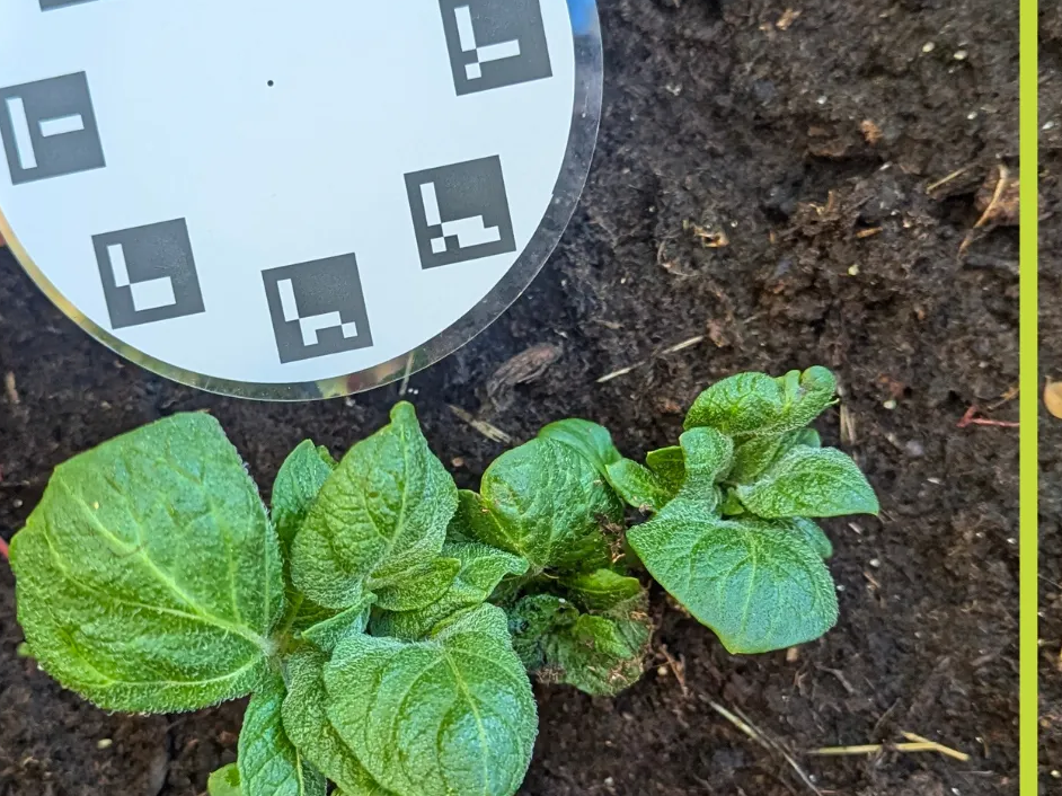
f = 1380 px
Q: If I drew a straight line from the small green leaf at [150, 569] to the green potato plant at [403, 637], how long would it be? A rough figure will do.
A: 5 centimetres.
Q: What's the 3D distance the surface at [244, 665] to the surface at [824, 477]? A rough figure will do.
A: 10 centimetres.
Q: hey which is further back, the surface at [975, 105] or the surface at [209, 686]
A: The surface at [975, 105].
Q: Along the viewing direction, how far away is the green potato plant at [403, 637]? A rough figure will do.
A: 23 centimetres.
Q: Let me check the distance from the surface at [975, 105] to the surface at [209, 686]. A rough figure will do.
A: 18 centimetres.
Q: What's the distance to the small green leaf at [150, 569] from the camera position? A rough figure will do.
A: 21 centimetres.
